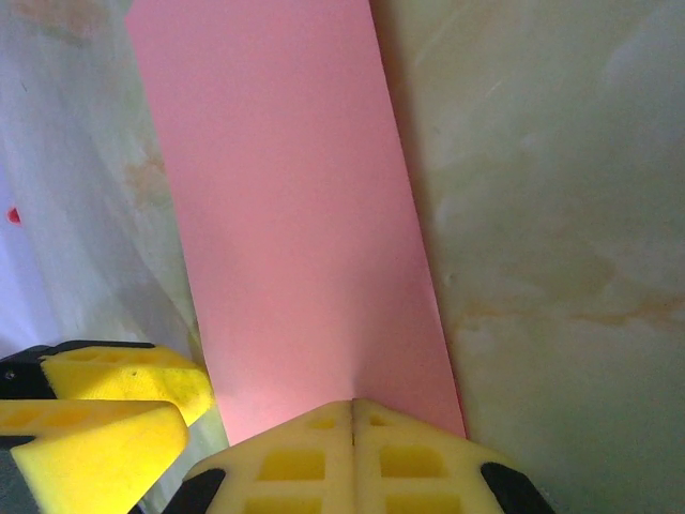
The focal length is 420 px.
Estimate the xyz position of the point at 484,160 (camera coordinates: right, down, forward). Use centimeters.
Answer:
(1.9, -1.3, 5.7)

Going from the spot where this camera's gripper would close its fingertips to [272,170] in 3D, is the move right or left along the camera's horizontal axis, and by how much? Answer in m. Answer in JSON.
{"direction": "left", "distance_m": 0.018}

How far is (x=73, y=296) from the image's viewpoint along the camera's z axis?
359 mm

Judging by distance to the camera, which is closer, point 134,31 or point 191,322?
point 134,31

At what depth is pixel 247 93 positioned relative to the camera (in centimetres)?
9.3

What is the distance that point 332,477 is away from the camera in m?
0.062

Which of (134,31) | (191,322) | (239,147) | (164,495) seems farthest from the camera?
(164,495)

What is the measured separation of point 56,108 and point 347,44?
229 millimetres

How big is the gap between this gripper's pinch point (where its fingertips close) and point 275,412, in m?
0.041

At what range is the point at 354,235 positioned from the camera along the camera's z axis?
8.0 cm

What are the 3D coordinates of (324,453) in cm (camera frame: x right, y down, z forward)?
(-0.3, 3.3, 6.9)

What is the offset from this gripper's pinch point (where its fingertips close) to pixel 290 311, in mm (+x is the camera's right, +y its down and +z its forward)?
(-15, -23, 11)

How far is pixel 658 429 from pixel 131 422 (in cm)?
12.2

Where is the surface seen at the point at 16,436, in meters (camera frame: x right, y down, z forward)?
(-0.084, 0.046, 0.106)

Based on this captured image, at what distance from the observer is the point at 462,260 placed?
0.064m

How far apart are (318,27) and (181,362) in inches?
5.17

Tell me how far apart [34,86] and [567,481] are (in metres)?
0.325

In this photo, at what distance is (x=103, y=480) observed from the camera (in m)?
0.110

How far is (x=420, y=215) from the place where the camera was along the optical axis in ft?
0.222

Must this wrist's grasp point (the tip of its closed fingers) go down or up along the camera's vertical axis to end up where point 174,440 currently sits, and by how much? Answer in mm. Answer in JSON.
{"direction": "down", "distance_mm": 19}

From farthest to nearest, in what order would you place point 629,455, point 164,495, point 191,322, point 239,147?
point 164,495
point 191,322
point 239,147
point 629,455

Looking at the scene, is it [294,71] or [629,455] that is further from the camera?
[294,71]

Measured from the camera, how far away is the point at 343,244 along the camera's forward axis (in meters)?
0.083

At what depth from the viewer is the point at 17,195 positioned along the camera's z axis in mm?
466

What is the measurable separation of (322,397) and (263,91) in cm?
7.3

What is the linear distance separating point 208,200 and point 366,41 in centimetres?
7.2

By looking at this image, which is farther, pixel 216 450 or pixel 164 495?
pixel 164 495
